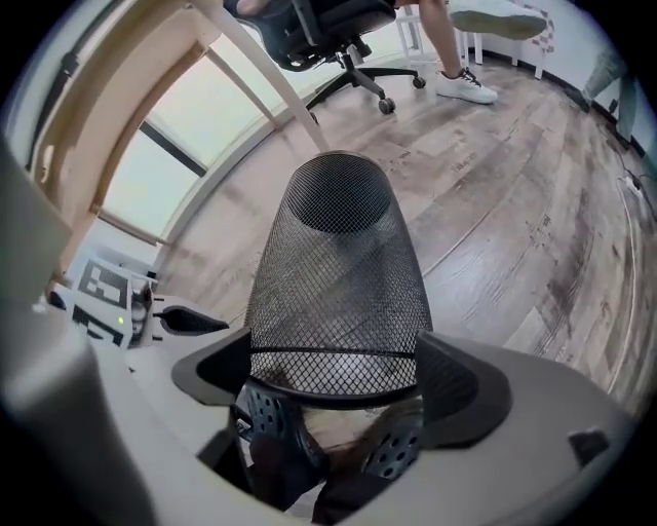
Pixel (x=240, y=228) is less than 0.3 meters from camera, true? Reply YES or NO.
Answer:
NO
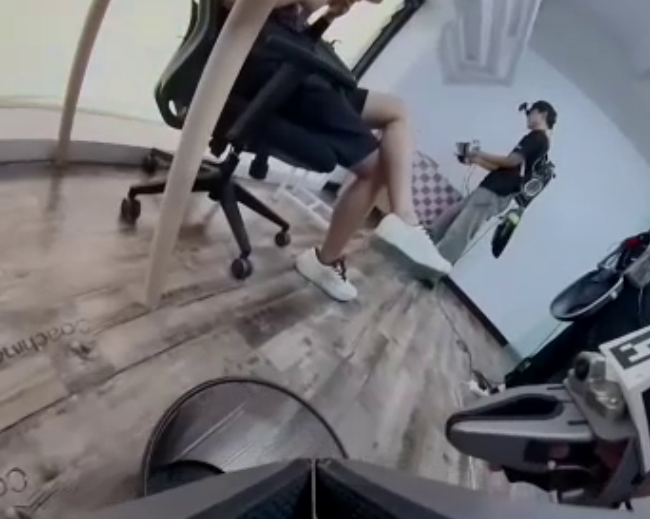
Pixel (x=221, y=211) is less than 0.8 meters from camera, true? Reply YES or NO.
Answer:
NO
